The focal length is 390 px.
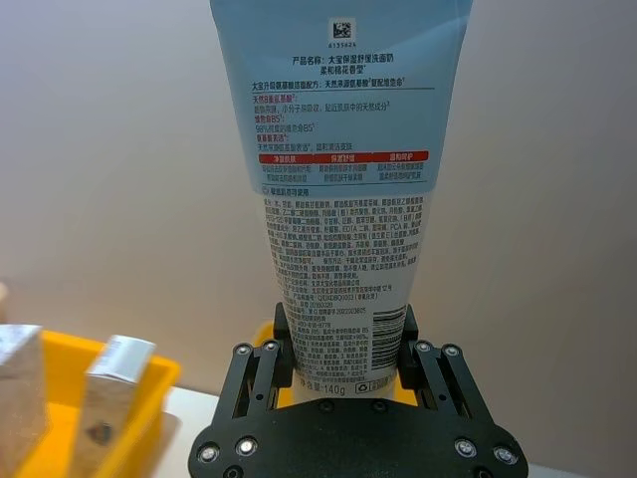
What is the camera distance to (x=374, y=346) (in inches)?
5.73

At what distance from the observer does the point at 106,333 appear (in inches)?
17.85

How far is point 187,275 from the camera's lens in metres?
0.437

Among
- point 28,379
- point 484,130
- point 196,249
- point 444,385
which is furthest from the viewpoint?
point 196,249

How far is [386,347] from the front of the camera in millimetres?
147

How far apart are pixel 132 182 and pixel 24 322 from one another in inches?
8.58

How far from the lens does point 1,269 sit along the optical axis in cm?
43.9

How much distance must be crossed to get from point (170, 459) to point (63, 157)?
325mm

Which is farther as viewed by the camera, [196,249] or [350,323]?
[196,249]

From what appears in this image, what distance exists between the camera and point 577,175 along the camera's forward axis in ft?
1.336

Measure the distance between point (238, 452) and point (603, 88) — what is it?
467mm

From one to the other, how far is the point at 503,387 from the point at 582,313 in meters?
0.124

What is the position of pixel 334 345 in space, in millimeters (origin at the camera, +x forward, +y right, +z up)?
(145, 5, -39)

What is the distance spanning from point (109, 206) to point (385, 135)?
1.306 feet

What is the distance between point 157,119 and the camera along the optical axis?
0.402 meters

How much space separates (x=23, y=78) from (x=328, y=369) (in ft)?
1.467

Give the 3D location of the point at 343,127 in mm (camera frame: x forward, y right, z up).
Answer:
(107, 6, 30)

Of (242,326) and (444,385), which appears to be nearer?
(444,385)

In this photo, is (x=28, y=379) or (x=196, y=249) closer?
(x=28, y=379)

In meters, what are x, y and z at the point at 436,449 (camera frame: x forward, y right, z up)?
(0.106, 0.032, -0.058)

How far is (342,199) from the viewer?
0.118 metres

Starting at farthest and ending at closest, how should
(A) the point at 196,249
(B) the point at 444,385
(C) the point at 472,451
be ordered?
(A) the point at 196,249, (B) the point at 444,385, (C) the point at 472,451

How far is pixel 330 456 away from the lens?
0.345 feet
